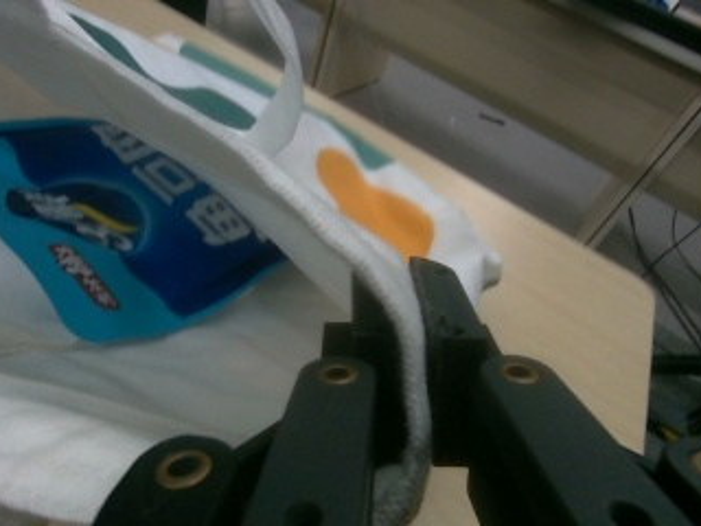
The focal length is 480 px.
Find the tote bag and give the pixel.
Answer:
(388, 296)

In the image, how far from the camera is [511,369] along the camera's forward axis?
0.073 meters

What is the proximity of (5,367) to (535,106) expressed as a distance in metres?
1.585

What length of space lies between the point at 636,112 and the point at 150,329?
1539 millimetres

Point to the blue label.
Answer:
(108, 235)

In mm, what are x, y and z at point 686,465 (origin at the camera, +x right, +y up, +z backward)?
(40, -24, -56)

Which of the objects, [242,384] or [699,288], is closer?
[242,384]

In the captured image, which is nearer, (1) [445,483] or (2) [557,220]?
(1) [445,483]

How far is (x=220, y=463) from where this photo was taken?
0.057 m

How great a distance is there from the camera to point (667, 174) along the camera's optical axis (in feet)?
4.719

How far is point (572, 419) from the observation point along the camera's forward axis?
61 mm

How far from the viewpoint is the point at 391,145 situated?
21.19 inches

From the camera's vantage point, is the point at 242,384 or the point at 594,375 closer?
the point at 242,384

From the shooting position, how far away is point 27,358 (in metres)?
0.236

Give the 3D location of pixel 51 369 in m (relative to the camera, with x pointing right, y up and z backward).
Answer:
(-0.149, -0.053, -0.236)

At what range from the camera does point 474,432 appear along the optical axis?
74 mm

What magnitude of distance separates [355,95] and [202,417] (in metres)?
2.106

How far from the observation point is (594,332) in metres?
0.413

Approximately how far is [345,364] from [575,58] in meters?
1.579
